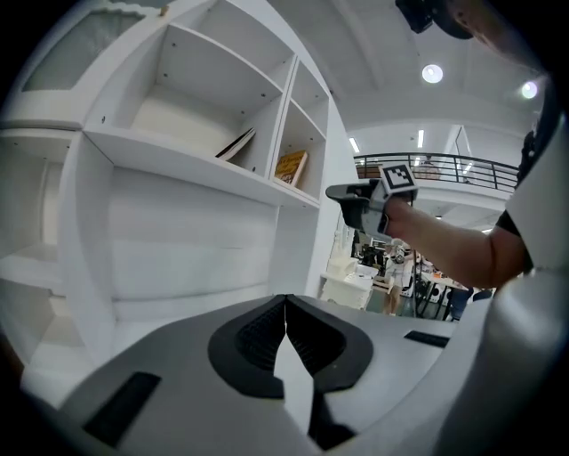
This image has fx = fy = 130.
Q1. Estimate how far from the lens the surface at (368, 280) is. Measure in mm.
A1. Somewhere near 1155 mm.

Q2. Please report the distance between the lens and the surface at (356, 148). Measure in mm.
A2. It's roughly 4063 mm from the lens.

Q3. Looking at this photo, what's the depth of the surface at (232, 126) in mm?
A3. That's 452 mm.

